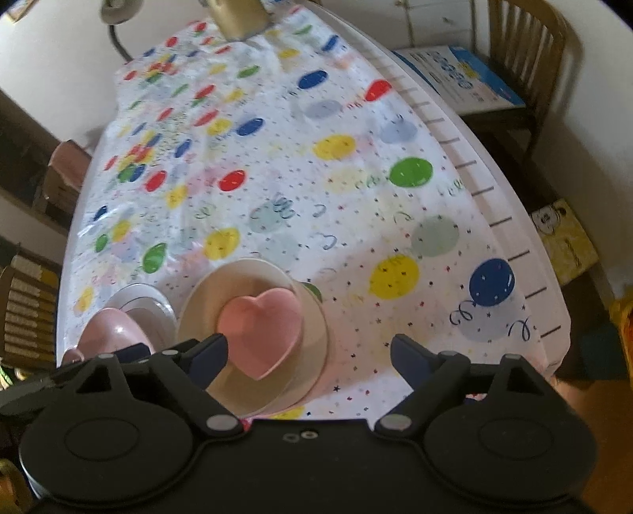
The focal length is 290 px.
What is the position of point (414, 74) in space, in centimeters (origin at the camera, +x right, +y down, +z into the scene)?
(15.3, -28.7, 34.7)

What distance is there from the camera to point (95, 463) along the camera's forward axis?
34 millimetres

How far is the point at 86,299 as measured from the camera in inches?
16.03

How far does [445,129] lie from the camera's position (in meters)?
0.29

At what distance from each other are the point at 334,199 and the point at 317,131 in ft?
0.38

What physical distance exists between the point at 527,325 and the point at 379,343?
13.3 cm

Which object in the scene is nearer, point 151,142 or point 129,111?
point 151,142

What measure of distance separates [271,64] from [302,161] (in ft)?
1.00

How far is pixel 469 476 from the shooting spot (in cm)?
3.7

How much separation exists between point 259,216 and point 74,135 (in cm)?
139.4

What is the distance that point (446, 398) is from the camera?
2.58 inches

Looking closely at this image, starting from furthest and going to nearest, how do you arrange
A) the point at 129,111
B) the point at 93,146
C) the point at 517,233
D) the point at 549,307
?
1. the point at 93,146
2. the point at 129,111
3. the point at 517,233
4. the point at 549,307

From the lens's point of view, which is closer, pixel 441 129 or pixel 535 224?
pixel 441 129

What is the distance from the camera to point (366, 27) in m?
0.72

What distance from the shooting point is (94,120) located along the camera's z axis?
0.97m

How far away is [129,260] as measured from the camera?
0.39 metres

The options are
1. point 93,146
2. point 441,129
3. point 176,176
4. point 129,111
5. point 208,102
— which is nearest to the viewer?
point 441,129

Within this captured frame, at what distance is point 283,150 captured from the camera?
1.189 ft

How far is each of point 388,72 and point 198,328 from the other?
425 mm

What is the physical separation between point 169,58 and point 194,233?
820mm

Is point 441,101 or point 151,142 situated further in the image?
point 151,142

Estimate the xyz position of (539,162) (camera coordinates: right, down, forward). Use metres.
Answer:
(0.825, -0.386, 0.770)

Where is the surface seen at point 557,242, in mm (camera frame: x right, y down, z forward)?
(834, -92, 732)
